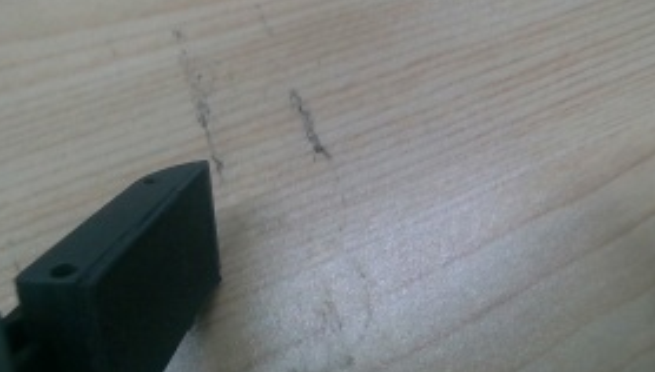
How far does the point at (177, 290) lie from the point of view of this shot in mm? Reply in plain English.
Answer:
Relative to the camera, the point at (177, 290) sits at a depth of 77 mm.
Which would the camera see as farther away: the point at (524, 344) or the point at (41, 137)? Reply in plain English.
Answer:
Depth comparison of the point at (524, 344) and the point at (41, 137): the farther is the point at (41, 137).
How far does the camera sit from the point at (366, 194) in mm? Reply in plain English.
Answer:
Measured from the camera, the point at (366, 194) is 106 mm away.
